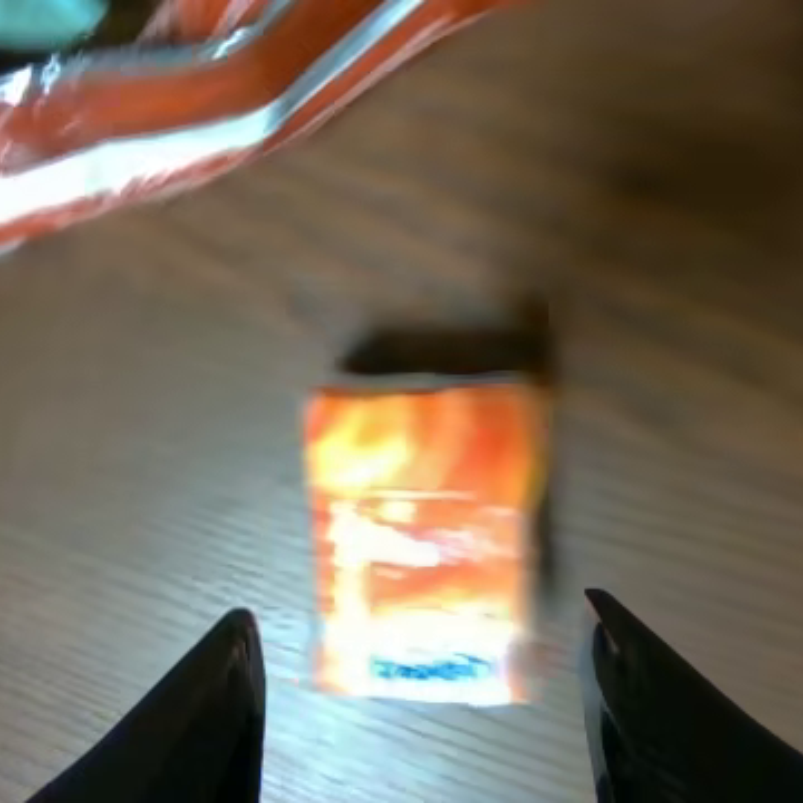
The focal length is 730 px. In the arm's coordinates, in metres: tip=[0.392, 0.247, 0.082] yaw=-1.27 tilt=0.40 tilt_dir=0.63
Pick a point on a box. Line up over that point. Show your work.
Box: pixel (429, 536)
Spot straight below the gripper: (436, 555)
Gap right in the picture ≈ -0.001 m
Gap up in the picture ≈ 0.003 m
Picture right, in the arm's axes = (cos(yaw), sin(yaw)) = (cos(-1.27), sin(-1.27)) = (0.296, -0.955)
Picture up, in the arm's axes = (-sin(yaw), cos(yaw)) = (0.955, 0.296)
Move = gap right × picture right + gap up × picture up = -0.001 × (0.296, -0.955) + 0.003 × (0.955, 0.296) = (0.003, 0.002) m
Goal = tip + move = (0.392, 0.247) + (0.003, 0.002) = (0.395, 0.249) m
Length of the move = √(0.003² + 0.002²) = 0.004 m
Lined up before moving (within 0.02 m)? 0.004 < 0.02, so yes
